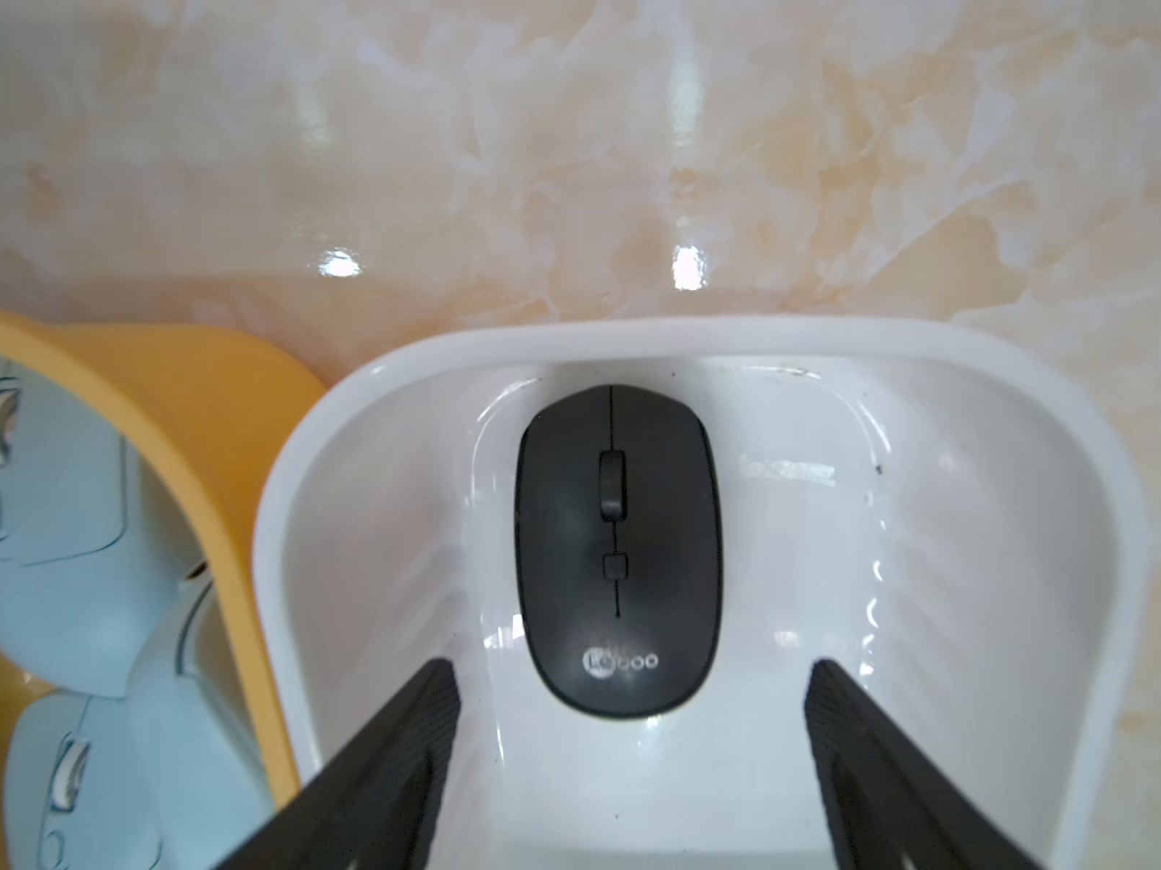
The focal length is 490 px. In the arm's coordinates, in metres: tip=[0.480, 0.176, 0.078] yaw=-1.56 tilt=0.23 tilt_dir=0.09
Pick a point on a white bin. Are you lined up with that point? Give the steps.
White bin: pixel (704, 336)
Where the gripper would land: (637, 594)
Gap right in the image ~ 0.010 m
Gap up in the image ~ 0.066 m
Image right, in the arm's axes = (cos(yaw), sin(yaw)) = (cos(-1.56), sin(-1.56)) = (0.011, -1.000)
Image up, in the arm's axes = (-sin(yaw), cos(yaw)) = (1.000, 0.011)
Move = gap right * image right + gap up * image up = 0.010 * (0.011, -1.000) + 0.066 * (1.000, 0.011) = (0.066, -0.009) m
New position = tip + move = (0.480, 0.176) + (0.066, -0.009) = (0.546, 0.167) m
Length of the move = sqrt(0.066**2 + (-0.009)**2) = 0.067 m
Lined up (within 0.02 m)? 0.067 >= 0.02, so no
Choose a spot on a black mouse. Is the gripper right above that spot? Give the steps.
Black mouse: pixel (617, 549)
Where the gripper would land: (637, 594)
Gap right in the image ~ -0.006 m
Gap up in the image ~ 0.011 m
Image right, in the arm's axes = (cos(yaw), sin(yaw)) = (cos(-1.56), sin(-1.56)) = (0.011, -1.000)
Image up, in the arm's axes = (-sin(yaw), cos(yaw)) = (1.000, 0.011)
Move = gap right * image right + gap up * image up = -0.006 * (0.011, -1.000) + 0.011 * (1.000, 0.011) = (0.011, 0.006) m
New position = tip + move = (0.480, 0.176) + (0.011, 0.006) = (0.491, 0.182) m
Length of the move = sqrt(0.011**2 + 0.006**2) = 0.013 m
Lined up (within 0.02 m)? 0.013 < 0.02, so yes
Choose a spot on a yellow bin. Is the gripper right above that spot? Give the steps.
Yellow bin: pixel (178, 391)
Where the gripper would land: (637, 594)
Gap right in the image ~ -0.091 m
Gap up in the image ~ 0.053 m
Image right, in the arm's axes = (cos(yaw), sin(yaw)) = (cos(-1.56), sin(-1.56)) = (0.011, -1.000)
Image up, in the arm's axes = (-sin(yaw), cos(yaw)) = (1.000, 0.011)
Move = gap right * image right + gap up * image up = -0.091 * (0.011, -1.000) + 0.053 * (1.000, 0.011) = (0.052, 0.092) m
New position = tip + move = (0.480, 0.176) + (0.052, 0.092) = (0.532, 0.268) m
Length of the move = sqrt(0.052**2 + 0.092**2) = 0.106 m
Lined up (within 0.02 m)? 0.106 >= 0.02, so no
